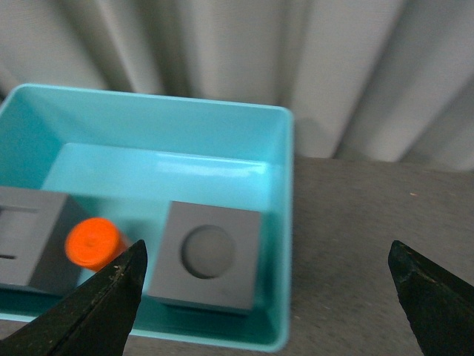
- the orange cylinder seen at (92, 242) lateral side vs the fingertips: left
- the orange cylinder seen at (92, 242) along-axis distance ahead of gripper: 5.0 inches
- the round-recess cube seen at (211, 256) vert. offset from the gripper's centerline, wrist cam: 5.0 inches down
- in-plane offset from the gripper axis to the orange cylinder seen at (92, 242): 5.5 inches left, 4.4 inches down
